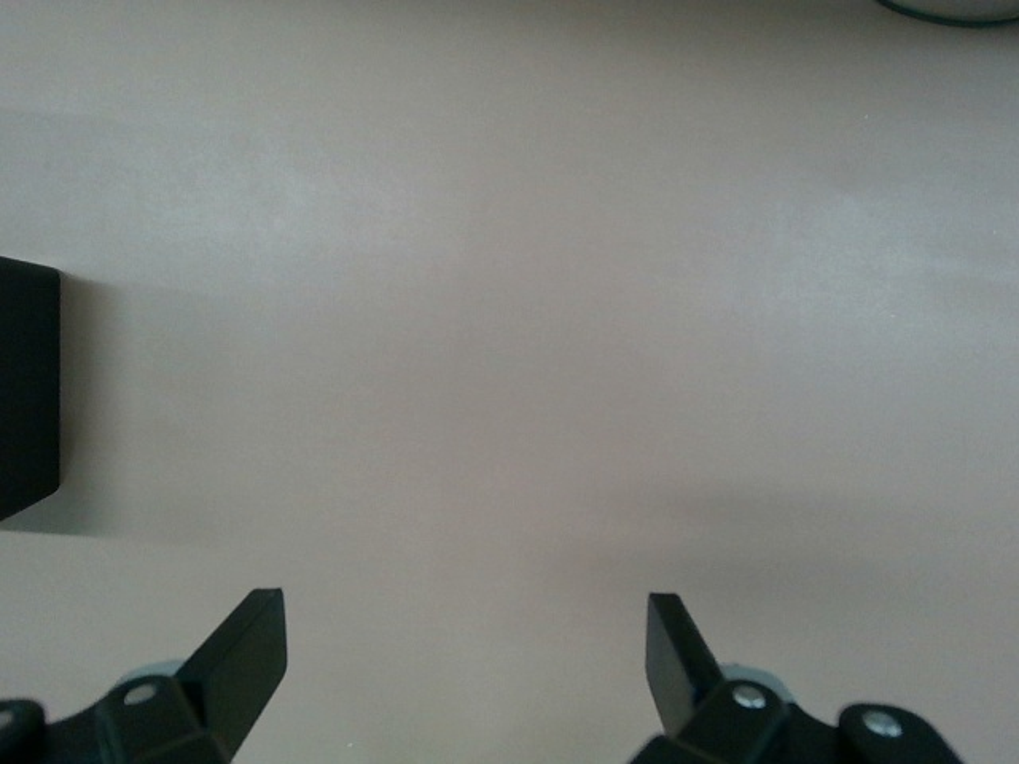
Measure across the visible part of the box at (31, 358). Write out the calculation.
True size: about 22.0 cm
Endpoints: (31, 263), (31, 505)
Size in pixels = 505 - 263 = 242 px
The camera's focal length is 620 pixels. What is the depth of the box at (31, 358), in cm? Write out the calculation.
Distance = focal length * true size / size in pixels = 620 * 22.0 / 242 = 56.4 cm
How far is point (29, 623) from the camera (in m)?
0.620
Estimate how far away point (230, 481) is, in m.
0.609
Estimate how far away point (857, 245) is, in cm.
59.5
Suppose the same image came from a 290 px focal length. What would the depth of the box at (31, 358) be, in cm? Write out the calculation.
Distance = focal length * true size / size in pixels = 290 * 22.0 / 242 = 26.4 cm
